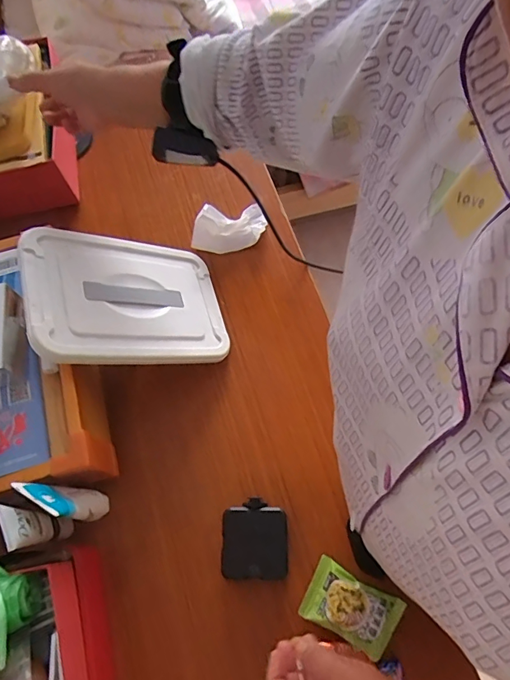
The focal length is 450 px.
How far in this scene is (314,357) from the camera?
23.89 inches

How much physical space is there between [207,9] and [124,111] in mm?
983

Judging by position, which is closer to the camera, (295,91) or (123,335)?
(295,91)

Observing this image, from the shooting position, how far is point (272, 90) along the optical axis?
1.311 feet

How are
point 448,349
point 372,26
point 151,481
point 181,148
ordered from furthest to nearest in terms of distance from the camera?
point 151,481 → point 181,148 → point 372,26 → point 448,349

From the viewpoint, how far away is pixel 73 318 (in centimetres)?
48.8

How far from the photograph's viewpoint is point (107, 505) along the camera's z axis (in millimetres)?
539

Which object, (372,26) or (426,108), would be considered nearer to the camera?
(426,108)

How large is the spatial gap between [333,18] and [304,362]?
379 millimetres

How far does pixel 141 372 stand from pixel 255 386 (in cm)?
14.8

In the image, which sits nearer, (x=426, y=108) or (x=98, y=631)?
(x=426, y=108)

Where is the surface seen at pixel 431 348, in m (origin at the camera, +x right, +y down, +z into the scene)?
(0.092, 0.004, 0.235)

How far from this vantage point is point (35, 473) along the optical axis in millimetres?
450

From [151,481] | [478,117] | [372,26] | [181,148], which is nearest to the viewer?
[478,117]

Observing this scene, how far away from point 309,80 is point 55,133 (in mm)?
417

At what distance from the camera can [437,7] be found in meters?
0.237

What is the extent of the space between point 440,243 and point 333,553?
0.398 m

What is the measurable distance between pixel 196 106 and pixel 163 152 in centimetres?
6.3

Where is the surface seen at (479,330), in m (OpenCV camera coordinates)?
(0.094, -0.004, 0.189)

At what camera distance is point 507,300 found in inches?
7.13

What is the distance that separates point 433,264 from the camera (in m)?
0.240

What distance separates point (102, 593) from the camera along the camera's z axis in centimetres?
50.9

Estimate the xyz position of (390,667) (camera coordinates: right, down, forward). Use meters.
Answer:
(0.139, 0.338, 0.464)
